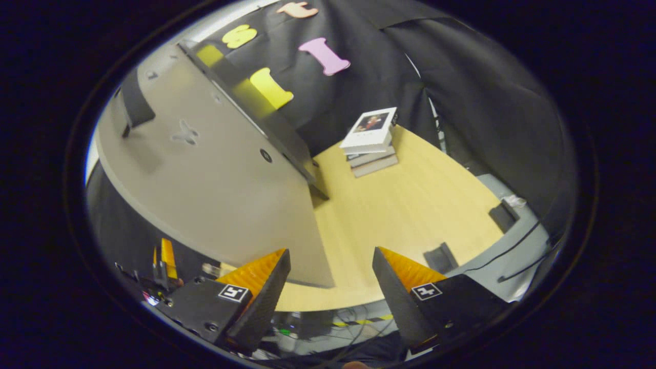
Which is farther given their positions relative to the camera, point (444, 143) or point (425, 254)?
point (444, 143)

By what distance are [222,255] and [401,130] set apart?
658 mm

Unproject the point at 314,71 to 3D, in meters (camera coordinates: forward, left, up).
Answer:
(0.597, 0.072, 0.640)

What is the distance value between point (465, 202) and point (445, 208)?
5.2 cm

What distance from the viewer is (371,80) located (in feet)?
2.134

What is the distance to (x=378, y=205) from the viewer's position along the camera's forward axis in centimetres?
41.2

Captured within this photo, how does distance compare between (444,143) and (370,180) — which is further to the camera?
(444,143)

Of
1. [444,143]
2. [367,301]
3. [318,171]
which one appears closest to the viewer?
[367,301]

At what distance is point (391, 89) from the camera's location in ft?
2.250

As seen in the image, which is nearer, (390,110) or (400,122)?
(390,110)

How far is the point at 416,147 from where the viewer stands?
457mm

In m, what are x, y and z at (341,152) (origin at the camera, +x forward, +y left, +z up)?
(0.678, -0.050, 0.171)

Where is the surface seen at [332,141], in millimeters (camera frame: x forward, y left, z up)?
(835, -19, 284)

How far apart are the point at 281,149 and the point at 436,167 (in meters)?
0.408

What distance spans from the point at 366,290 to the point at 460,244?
220 millimetres

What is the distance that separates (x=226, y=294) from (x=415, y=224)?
0.359 m

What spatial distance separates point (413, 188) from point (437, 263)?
0.220 m

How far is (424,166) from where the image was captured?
1.302 ft

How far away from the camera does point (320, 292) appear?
12.71 inches

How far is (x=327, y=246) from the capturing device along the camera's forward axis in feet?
1.351

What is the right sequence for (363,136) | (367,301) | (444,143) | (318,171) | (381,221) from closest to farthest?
(367,301)
(381,221)
(363,136)
(318,171)
(444,143)

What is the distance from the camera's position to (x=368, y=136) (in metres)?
0.467

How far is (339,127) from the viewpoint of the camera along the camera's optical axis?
797mm
